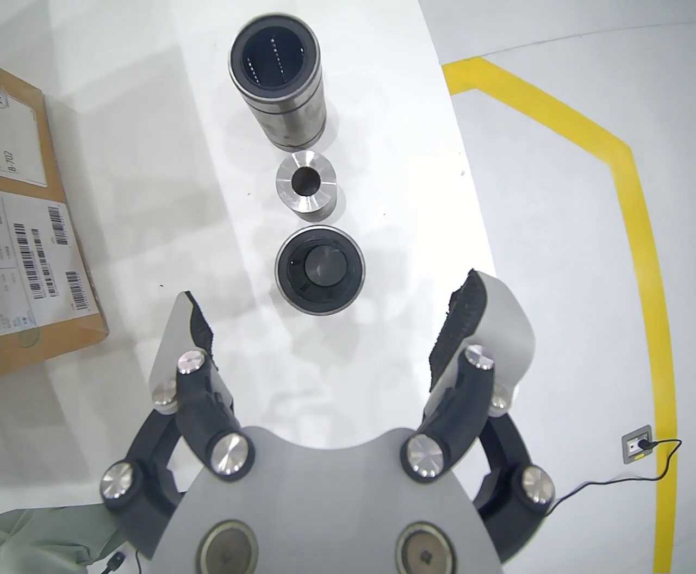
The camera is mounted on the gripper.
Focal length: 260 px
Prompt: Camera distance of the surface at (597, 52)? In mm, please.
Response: 719 millimetres

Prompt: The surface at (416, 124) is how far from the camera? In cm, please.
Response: 20.1 centimetres

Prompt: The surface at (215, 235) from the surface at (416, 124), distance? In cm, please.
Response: 18.7 centimetres

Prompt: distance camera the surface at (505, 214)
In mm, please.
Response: 770 millimetres

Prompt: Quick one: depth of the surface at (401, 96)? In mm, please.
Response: 200 millimetres

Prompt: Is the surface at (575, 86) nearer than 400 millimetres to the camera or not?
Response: no

